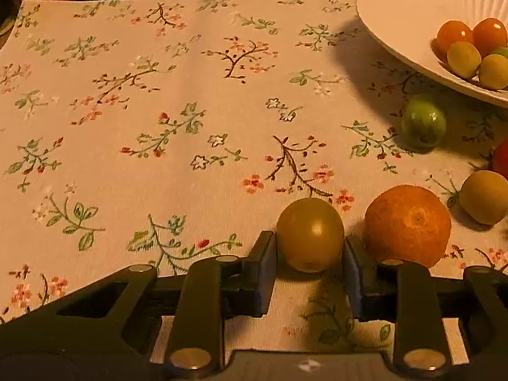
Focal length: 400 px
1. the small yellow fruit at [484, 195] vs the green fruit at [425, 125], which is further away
green fruit
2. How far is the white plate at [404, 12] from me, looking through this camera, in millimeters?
307
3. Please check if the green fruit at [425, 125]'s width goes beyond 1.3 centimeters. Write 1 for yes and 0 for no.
1
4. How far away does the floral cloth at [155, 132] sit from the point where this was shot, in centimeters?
21.3
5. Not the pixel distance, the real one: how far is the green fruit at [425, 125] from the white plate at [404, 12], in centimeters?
13.9
